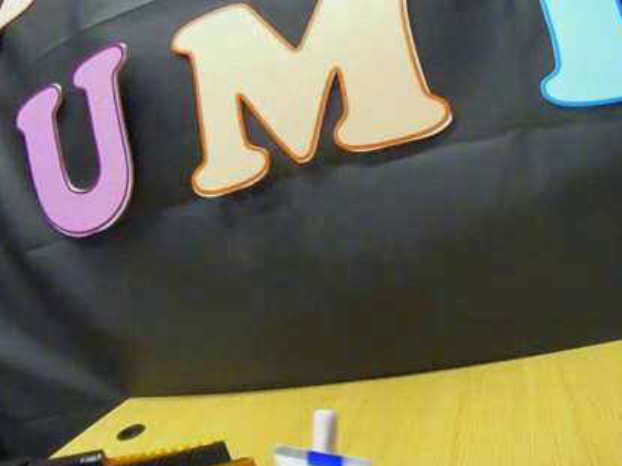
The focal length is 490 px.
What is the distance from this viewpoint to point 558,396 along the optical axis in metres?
0.427

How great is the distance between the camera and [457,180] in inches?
23.01

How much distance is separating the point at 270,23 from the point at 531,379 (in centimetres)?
65.7

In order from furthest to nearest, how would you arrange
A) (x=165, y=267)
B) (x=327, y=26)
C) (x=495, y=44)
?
(x=165, y=267) > (x=327, y=26) > (x=495, y=44)

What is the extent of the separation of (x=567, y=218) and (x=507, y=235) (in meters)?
0.081

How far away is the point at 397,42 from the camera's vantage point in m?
0.605

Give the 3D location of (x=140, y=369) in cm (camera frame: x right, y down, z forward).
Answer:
(-33.2, 25.3, 81.1)

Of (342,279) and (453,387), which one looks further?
(342,279)

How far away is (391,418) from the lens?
507 mm

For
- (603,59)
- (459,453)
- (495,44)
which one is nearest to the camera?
(459,453)

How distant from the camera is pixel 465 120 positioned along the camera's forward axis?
58.2 centimetres

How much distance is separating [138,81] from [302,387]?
0.601 metres

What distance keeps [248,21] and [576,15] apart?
0.462 metres

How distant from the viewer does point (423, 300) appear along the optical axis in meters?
0.617

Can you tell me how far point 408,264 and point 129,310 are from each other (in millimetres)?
493

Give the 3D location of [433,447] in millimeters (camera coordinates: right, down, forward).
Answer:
(107, 238, 419)

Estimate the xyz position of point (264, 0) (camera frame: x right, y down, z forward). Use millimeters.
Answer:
(-109, -389, 656)

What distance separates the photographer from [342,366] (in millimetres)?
674

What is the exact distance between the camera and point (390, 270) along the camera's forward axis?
24.75 inches

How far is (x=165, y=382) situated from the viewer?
0.799 meters

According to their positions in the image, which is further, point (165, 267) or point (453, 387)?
point (165, 267)

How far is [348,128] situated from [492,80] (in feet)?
0.658

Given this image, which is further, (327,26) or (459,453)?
(327,26)
